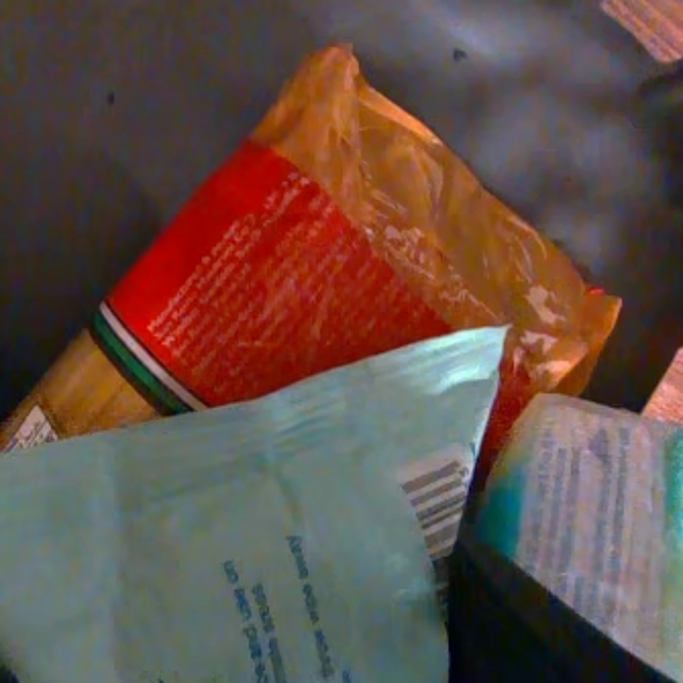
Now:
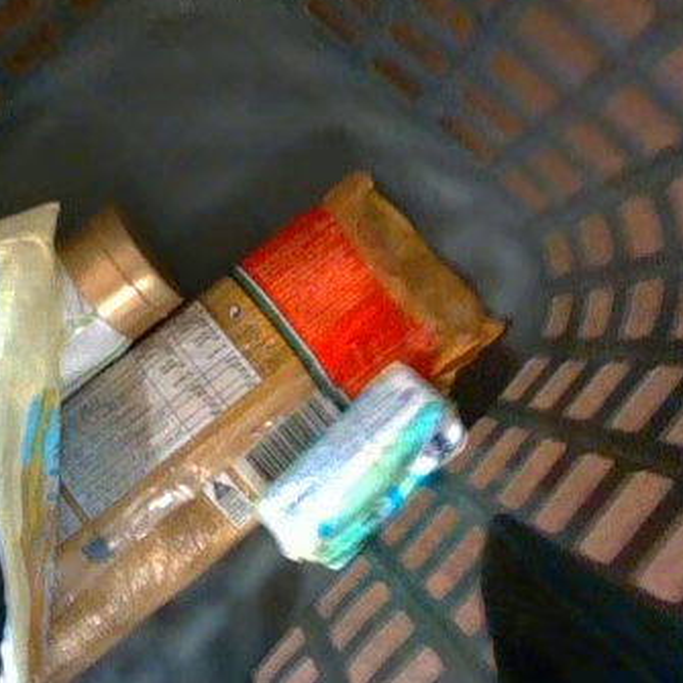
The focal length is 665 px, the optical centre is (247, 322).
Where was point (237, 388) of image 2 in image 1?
hidden
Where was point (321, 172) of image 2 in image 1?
[220, 43]
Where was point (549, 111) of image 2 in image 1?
out of view
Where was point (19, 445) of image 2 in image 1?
out of view
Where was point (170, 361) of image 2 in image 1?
out of view
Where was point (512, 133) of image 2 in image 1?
out of view
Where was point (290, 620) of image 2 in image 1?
out of view
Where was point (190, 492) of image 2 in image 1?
out of view
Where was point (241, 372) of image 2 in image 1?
hidden
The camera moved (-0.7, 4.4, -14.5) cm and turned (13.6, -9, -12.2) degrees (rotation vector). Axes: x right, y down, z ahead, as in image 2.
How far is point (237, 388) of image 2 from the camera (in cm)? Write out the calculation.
Same point in image 1: hidden, so can't triangulate
Depth ≈ 24.5 cm
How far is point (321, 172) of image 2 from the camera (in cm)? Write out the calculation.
Same point in image 1: (220, 43)
Lens distortion: small
With the camera's turn undone = (220, 43) rotated by (-13.6, 9, 12.2) degrees = (363, 223)
Parallax in y = 223 − 172 = 51 px
Pixels from centre = 223 − 322 = -99 px
Depth = (focal length × move down − pixels from centre × move ahead) ÷ parallax = (665 × 4.4 − (-99) × (-14.5)) ÷ 51 = (2926 − 1435.5) ÷ 51 = 1490.5 ÷ 51 = 29.2 cm
